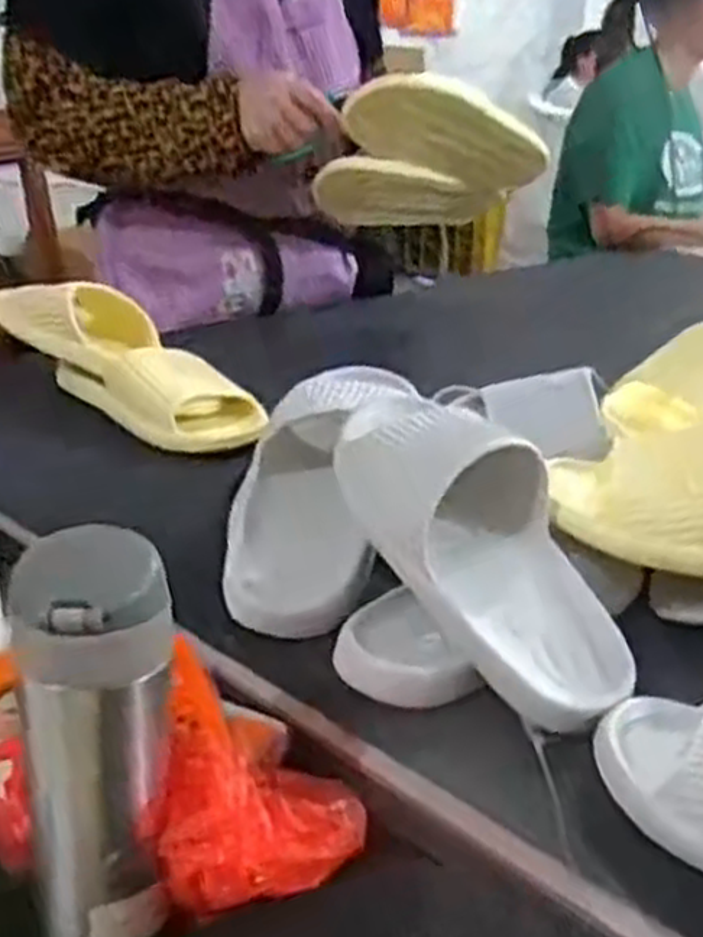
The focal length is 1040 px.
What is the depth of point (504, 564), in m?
0.568
